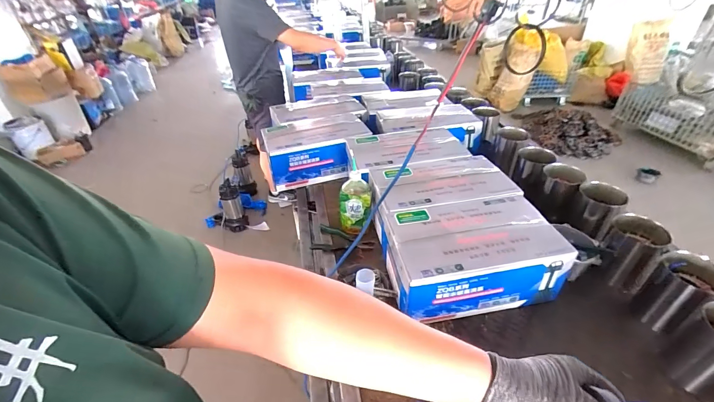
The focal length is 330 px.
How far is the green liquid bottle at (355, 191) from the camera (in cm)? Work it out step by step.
Edge pixels: (352, 157), (352, 234)
True size ≈ 23.9 cm
Size in pixels = 234 - 157 = 77 px
Depth = focal length × true size / size in pixels = 330 × 23.9 / 77 = 102.4 cm
